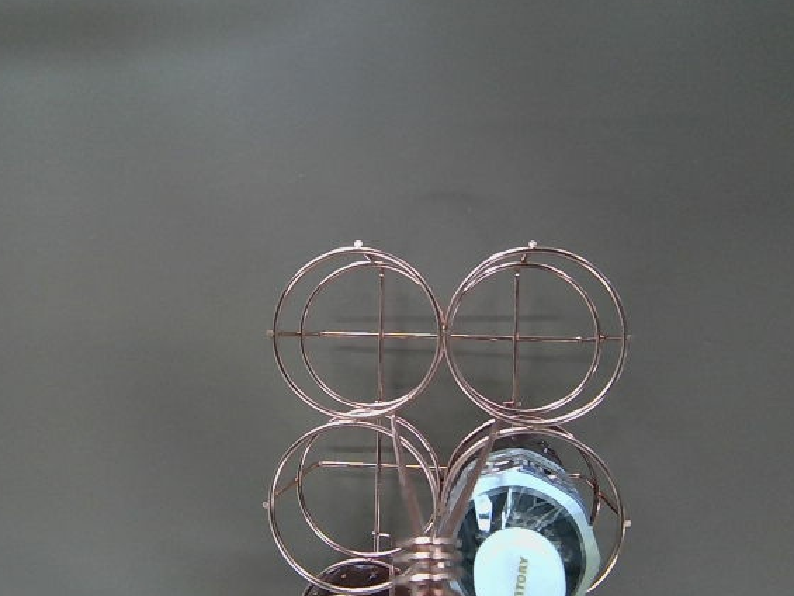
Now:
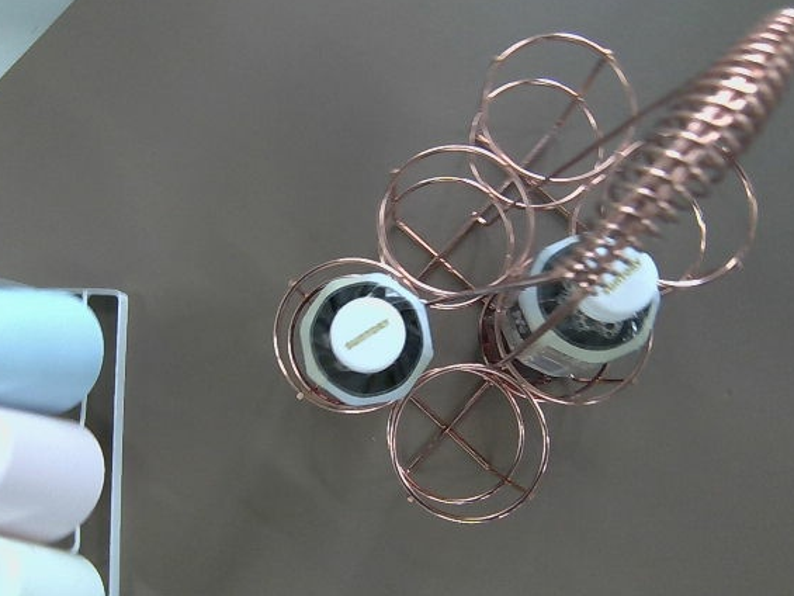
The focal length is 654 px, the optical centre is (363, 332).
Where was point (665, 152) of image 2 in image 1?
moved
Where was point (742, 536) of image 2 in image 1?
out of view
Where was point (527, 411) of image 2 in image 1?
hidden
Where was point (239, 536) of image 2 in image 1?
out of view
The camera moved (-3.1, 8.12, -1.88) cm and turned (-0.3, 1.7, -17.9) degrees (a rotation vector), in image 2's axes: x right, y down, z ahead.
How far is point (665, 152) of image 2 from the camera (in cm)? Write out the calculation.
Match in image 1: it moved, so can't triangulate
Depth by eye ~ 25.1 cm
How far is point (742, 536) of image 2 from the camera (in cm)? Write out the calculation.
Match in image 1: out of view, so can't triangulate
Depth by eye ~ 44.8 cm
